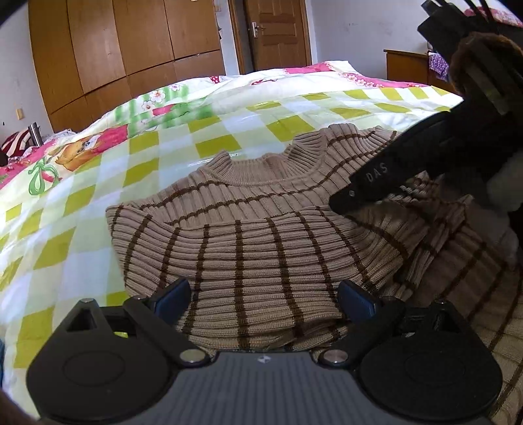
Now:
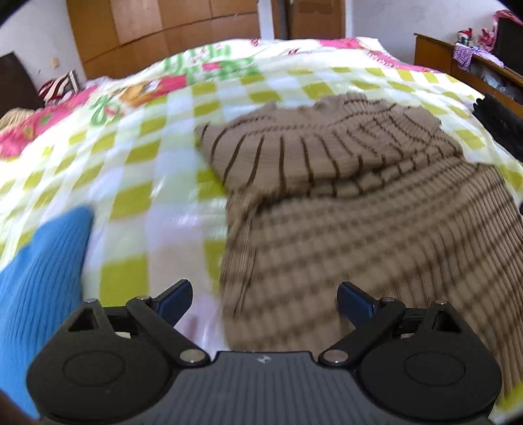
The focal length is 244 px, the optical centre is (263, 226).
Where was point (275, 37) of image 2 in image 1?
[240, 72]
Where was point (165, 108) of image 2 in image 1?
[96, 173]
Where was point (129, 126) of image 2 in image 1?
[56, 200]
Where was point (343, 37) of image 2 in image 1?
[310, 64]
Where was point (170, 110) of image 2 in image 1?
[101, 177]
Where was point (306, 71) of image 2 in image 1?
[272, 103]
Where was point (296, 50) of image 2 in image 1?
[260, 80]
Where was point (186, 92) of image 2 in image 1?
[123, 149]
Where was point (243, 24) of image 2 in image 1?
[207, 63]
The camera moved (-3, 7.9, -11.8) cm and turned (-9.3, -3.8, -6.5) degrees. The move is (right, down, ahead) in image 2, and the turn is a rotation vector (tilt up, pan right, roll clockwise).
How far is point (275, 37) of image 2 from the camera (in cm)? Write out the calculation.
In image 1: (240, 72)
Lens distortion: too large to triangulate
Depth by eye ≈ 213.5 cm
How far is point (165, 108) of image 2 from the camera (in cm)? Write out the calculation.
In image 1: (96, 173)
Lens distortion: too large to triangulate
Depth by eye ≈ 43.5 cm
